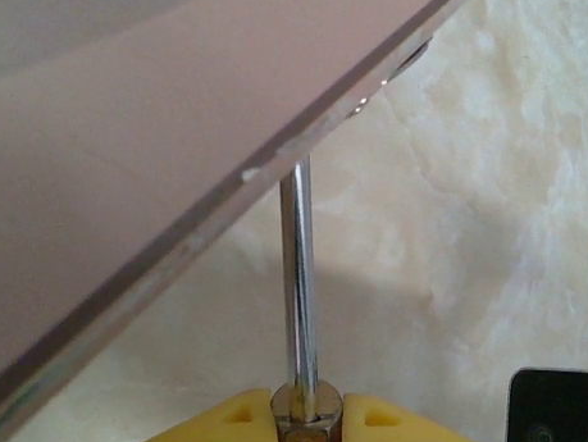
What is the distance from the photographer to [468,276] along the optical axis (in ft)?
0.727

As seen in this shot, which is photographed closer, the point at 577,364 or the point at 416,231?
the point at 416,231

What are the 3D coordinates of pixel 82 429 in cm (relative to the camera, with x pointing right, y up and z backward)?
(-4.8, -4.8, -11.4)

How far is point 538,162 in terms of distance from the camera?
10.74 inches

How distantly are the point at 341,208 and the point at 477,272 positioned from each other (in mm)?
91

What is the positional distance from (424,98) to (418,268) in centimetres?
7.0

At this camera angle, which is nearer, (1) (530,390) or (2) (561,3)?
(1) (530,390)

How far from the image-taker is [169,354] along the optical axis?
129 millimetres

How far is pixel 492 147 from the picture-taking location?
0.790ft

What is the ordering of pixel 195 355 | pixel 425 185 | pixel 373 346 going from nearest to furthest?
1. pixel 195 355
2. pixel 373 346
3. pixel 425 185

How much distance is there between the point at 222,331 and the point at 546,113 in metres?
0.234

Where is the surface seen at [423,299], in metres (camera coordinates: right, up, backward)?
(0.052, -0.031, -0.199)

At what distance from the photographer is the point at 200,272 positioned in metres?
0.136

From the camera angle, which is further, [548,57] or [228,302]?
[548,57]

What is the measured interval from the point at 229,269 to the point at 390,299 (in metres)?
0.071

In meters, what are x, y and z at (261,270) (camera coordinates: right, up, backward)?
(-0.009, -0.015, -0.149)

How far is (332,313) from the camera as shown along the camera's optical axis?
0.546 ft

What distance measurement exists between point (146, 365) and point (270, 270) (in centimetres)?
4.5

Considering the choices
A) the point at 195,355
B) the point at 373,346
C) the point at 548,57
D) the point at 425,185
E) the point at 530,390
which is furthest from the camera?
the point at 548,57

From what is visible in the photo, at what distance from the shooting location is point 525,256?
0.257 m

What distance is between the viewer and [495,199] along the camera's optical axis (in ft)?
0.788

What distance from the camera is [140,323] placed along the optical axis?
0.409 ft

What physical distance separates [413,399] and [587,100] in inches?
9.67
